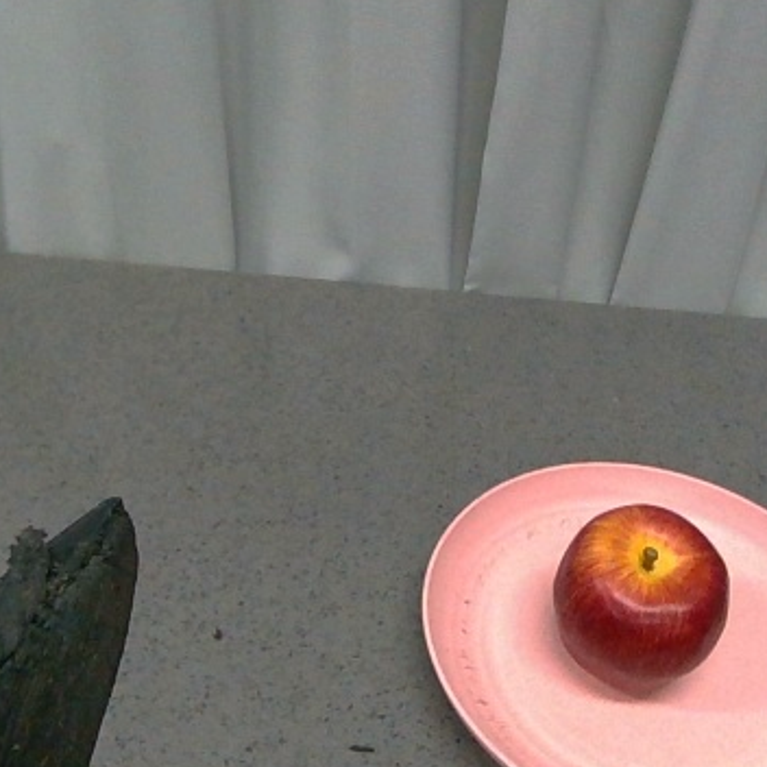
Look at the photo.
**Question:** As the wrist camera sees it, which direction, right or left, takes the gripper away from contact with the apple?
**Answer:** Left

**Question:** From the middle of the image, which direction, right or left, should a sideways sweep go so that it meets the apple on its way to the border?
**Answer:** Right

